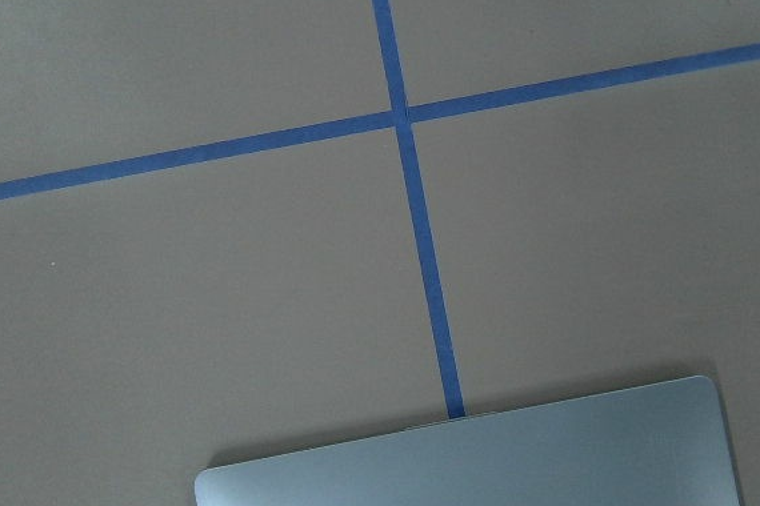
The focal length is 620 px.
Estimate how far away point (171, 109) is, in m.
0.374
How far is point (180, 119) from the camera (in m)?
0.374
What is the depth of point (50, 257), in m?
0.372
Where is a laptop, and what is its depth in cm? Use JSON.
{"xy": [614, 474], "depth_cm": 35.9}
